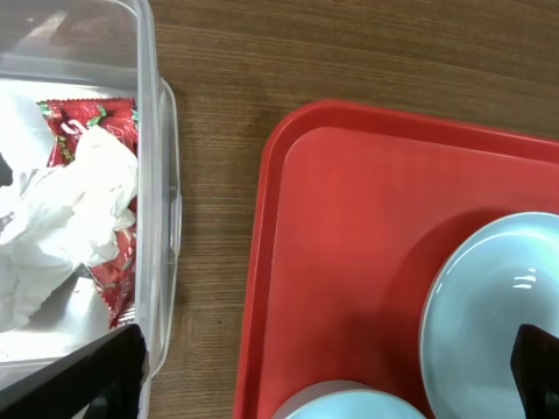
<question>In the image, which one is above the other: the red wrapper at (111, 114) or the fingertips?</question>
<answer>The red wrapper at (111, 114).</answer>
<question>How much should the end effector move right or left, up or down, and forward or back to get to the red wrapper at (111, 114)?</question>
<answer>Left by 0.12 m, then up by 0.03 m, then forward by 0.14 m.</answer>
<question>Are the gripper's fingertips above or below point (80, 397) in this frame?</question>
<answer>Above.</answer>
